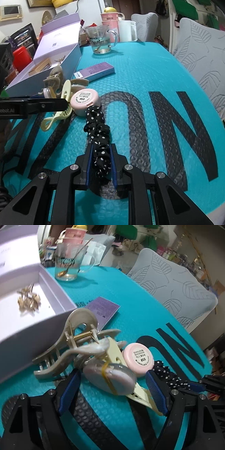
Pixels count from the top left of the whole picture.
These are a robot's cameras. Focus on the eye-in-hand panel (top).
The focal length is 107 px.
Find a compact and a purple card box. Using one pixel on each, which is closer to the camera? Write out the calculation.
Compact: pixel (84, 100), depth: about 16.2 cm
Purple card box: pixel (95, 71), depth: about 22.7 cm
Depths: 16.2 < 22.7
Answer: compact
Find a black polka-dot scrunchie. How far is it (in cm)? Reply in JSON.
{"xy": [98, 128], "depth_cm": 12.7}
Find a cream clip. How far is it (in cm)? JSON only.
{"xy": [65, 114], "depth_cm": 16.3}
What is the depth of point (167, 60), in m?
0.246
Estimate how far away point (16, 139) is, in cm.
16.7
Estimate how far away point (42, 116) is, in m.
0.193
